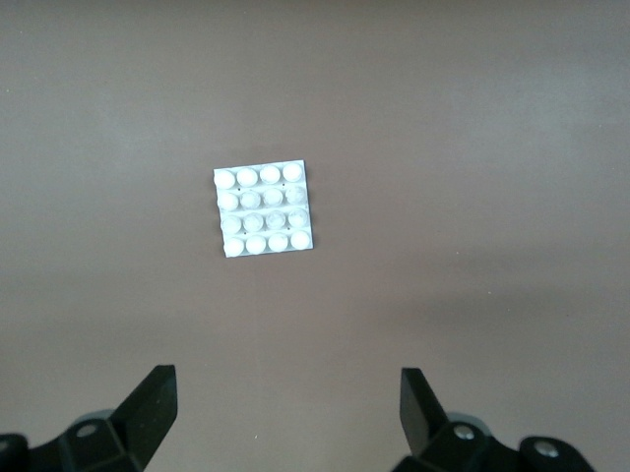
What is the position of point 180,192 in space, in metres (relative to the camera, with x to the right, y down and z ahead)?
(-0.197, -0.065, 0.547)

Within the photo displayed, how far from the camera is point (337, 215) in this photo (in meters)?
0.55

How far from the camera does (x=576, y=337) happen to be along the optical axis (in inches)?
22.83

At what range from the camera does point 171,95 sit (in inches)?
20.71

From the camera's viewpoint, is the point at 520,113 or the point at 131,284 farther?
the point at 131,284

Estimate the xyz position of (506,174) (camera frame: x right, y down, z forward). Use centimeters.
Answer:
(27.1, -9.0, 54.3)

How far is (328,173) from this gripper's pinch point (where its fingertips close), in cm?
41.0

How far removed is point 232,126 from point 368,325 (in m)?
0.35

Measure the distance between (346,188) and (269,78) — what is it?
0.18 metres

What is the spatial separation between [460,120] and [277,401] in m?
0.50

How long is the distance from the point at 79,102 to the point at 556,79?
2.181 ft

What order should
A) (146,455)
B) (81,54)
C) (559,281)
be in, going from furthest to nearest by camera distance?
(559,281)
(81,54)
(146,455)

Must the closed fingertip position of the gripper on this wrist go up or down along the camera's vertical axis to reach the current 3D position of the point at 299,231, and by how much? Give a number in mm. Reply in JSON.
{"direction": "up", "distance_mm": 68}

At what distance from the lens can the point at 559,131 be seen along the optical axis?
534 mm

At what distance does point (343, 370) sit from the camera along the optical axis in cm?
58.8

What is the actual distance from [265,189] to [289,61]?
0.18 m

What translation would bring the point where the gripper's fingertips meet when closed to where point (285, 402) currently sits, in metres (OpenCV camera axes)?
(-0.039, 0.200, 0.432)

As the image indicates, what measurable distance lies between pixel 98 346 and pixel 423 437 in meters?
0.60

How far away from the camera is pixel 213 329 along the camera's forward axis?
1.896 ft

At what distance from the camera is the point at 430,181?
0.54m

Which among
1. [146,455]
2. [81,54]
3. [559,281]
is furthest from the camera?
[559,281]

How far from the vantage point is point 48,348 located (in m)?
0.58

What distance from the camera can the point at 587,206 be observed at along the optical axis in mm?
550

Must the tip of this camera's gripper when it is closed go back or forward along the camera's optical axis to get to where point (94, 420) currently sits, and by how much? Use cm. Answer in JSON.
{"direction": "back", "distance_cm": 3.5}

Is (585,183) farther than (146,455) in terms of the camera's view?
Yes

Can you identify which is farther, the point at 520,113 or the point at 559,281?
the point at 559,281

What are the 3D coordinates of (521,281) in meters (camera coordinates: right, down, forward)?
(0.305, 0.066, 0.567)
